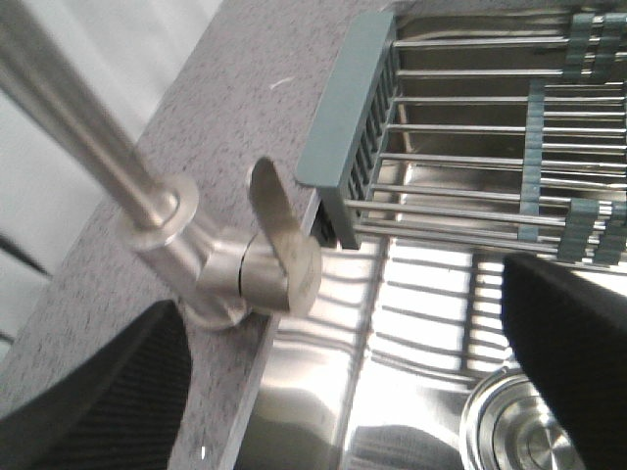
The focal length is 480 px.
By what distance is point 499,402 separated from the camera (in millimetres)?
392

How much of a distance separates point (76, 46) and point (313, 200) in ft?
0.702

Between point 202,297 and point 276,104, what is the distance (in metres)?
0.194

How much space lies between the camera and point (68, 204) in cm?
32.8

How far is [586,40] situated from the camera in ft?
1.191

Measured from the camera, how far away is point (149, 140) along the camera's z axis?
0.387 meters

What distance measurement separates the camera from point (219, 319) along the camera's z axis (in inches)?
10.08

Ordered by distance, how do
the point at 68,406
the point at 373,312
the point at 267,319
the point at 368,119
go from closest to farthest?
the point at 68,406
the point at 267,319
the point at 368,119
the point at 373,312

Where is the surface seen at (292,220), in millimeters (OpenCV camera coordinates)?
(-3, 3, 213)

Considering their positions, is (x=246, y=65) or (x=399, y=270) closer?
(x=246, y=65)

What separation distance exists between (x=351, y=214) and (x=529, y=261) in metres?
0.243

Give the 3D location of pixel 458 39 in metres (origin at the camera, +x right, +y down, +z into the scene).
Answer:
(0.138, -0.153, 0.423)

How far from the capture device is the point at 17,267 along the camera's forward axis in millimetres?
310

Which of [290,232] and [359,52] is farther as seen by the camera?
[359,52]

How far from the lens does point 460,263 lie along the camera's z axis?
471mm

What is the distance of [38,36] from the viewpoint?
0.149 meters

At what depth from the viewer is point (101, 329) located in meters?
0.310

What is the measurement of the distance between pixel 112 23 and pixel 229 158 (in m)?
0.151

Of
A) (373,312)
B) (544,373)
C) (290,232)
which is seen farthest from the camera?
(373,312)

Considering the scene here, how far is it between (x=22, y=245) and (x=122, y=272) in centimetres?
6.3

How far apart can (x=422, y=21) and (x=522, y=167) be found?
0.149 m

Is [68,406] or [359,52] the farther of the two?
[359,52]

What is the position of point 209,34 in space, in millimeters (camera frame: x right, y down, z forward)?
(-86, -170, 457)
